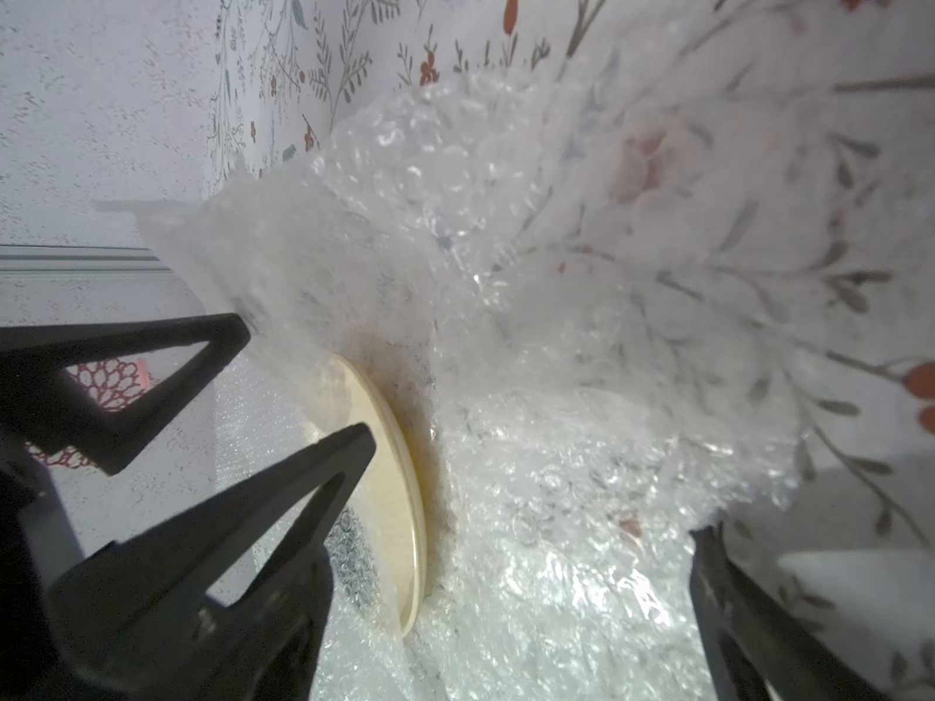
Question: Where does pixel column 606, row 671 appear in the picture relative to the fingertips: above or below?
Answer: Below.

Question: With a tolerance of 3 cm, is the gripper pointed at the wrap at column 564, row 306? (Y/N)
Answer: N.

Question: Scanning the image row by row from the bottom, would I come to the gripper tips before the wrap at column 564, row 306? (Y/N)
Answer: Y.

